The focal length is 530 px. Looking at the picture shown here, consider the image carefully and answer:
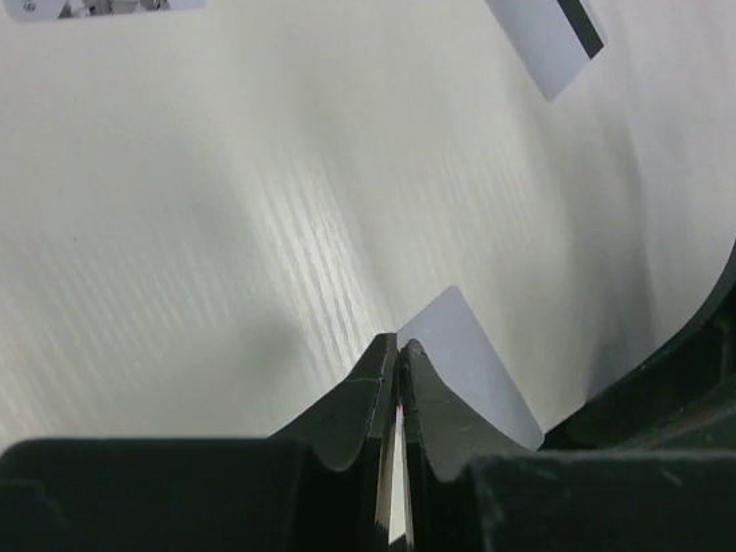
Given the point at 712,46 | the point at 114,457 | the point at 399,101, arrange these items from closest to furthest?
the point at 114,457 → the point at 399,101 → the point at 712,46

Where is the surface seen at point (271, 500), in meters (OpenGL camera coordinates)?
(-0.006, -0.014, -0.034)

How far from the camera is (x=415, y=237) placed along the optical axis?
201mm

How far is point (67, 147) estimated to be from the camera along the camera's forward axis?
152mm

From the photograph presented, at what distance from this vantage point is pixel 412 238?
0.201 meters

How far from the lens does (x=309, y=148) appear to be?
0.183 meters

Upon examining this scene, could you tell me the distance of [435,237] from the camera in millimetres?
205

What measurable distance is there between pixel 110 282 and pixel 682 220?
0.272 m

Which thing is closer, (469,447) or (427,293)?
(469,447)

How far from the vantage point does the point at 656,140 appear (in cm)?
26.2

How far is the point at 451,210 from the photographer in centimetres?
20.8

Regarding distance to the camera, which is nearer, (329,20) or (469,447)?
(469,447)

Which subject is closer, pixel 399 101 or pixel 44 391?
pixel 44 391

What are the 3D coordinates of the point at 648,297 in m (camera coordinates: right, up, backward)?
(0.143, -0.011, -0.260)

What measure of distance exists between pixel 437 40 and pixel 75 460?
20.6cm

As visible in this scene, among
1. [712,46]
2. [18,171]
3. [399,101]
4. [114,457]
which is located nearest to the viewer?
[114,457]

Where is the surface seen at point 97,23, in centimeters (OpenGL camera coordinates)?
(-7.8, 7.3, -15.6)

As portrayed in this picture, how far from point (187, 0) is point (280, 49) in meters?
0.031

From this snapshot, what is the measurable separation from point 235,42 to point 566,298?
0.560 ft

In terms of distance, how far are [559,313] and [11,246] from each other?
8.08 inches

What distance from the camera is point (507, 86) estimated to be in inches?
8.69

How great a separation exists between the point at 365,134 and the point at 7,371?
13.3 centimetres

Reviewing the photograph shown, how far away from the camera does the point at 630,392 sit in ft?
0.759
